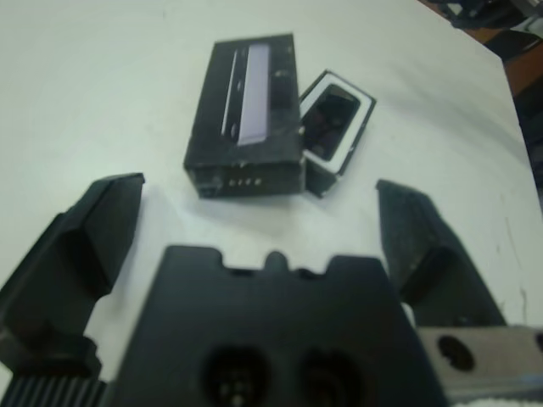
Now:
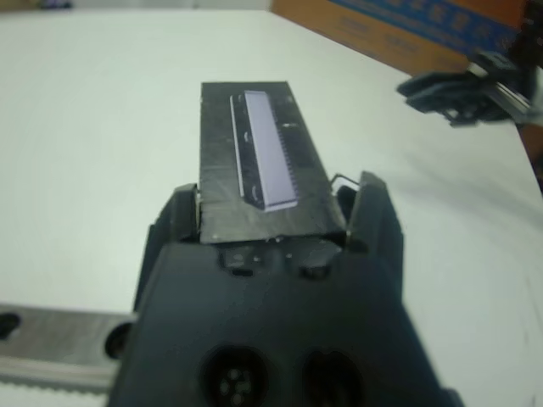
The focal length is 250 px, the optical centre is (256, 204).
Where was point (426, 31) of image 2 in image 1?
out of view
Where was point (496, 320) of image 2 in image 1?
[470, 228]
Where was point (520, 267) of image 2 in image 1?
[495, 185]
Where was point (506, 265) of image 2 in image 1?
[483, 182]
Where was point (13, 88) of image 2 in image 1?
out of view
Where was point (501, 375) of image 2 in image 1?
hidden
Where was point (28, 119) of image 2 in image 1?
out of view
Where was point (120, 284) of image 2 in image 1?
[55, 167]
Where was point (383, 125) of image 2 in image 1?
[375, 36]
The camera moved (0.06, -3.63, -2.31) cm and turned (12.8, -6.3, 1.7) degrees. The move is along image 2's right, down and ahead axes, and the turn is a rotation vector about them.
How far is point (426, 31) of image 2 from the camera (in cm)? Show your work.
In image 1: out of view, so can't triangulate
Estimated depth ≈ 139.4 cm
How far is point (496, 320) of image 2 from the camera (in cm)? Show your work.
In image 1: (470, 228)
Lens distortion: too large to triangulate
Estimated depth ≈ 18.5 cm
